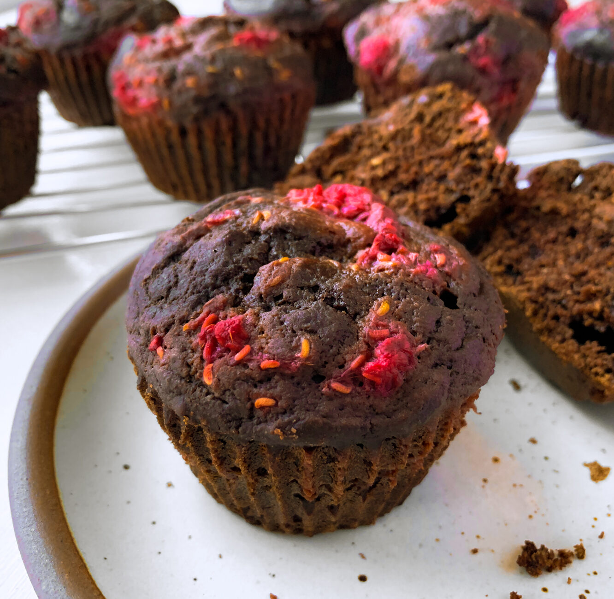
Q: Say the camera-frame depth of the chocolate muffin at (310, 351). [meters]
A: 0.154 m
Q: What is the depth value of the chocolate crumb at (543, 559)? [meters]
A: 0.170 m
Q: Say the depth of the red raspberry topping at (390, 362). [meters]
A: 0.153 m
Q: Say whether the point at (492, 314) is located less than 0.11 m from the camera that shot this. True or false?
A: false
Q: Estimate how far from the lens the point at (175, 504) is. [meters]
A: 0.183 m
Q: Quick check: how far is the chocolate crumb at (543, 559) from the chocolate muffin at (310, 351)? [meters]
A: 0.065 m
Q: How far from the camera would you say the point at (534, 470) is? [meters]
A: 0.190 m
